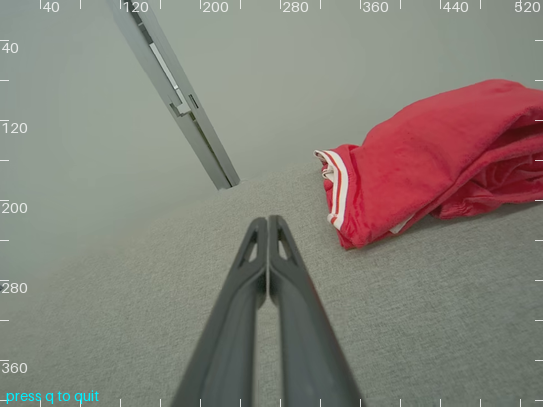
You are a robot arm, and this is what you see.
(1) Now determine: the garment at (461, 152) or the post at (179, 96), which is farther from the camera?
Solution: the post
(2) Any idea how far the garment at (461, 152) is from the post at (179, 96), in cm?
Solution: 64.2 cm
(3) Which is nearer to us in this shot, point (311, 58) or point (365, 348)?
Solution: point (365, 348)
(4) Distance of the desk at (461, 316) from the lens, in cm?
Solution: 18.7 cm
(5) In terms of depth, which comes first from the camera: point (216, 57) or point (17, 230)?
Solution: point (216, 57)
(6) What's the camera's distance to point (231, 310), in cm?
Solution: 6.7 cm
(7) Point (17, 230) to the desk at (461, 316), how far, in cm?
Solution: 118.8 cm
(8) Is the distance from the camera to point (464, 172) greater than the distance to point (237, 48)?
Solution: nope
